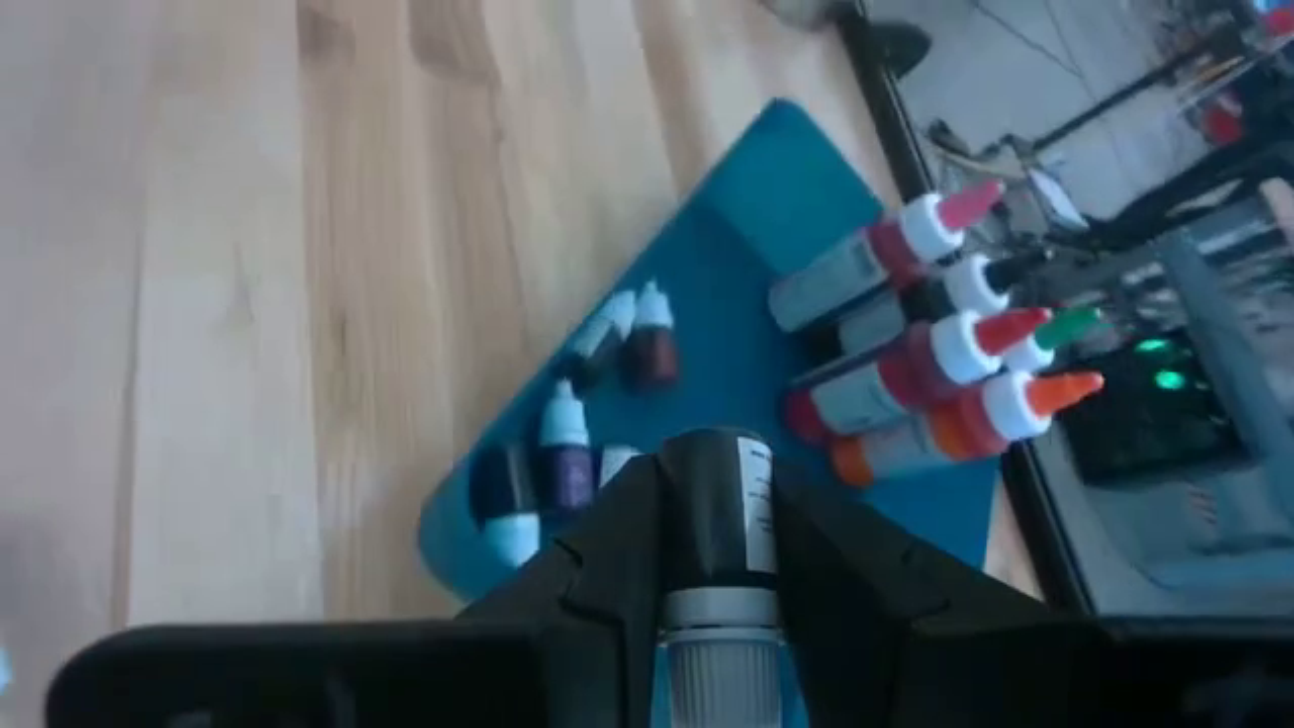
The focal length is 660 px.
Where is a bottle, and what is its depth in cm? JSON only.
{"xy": [995, 415], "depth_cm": 26.7}
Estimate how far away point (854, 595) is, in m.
0.068
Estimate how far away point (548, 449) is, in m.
0.225
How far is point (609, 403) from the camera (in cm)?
26.3
